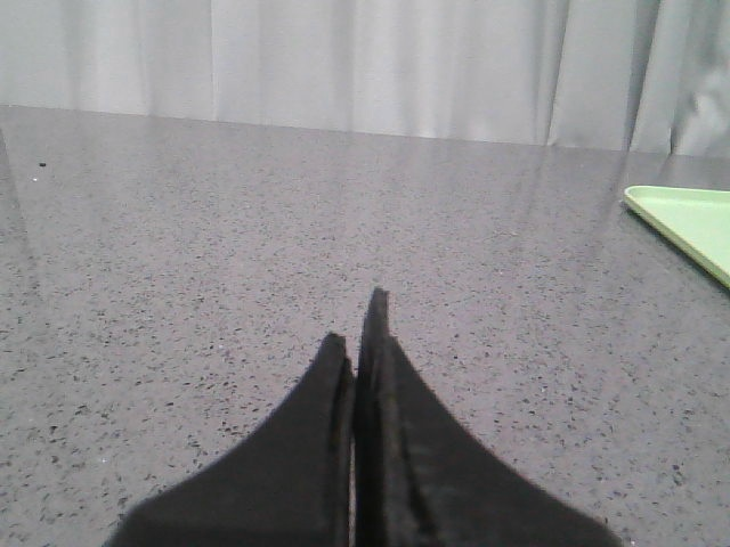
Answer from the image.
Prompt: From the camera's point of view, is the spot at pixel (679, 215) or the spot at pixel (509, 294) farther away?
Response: the spot at pixel (679, 215)

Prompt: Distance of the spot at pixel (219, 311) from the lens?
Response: 11.9 inches

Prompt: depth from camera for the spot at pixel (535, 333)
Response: 11.9 inches

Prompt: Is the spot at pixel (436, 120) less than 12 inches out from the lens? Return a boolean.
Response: false

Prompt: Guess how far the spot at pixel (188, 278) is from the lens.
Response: 13.1 inches

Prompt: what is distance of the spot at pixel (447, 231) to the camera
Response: 16.9 inches

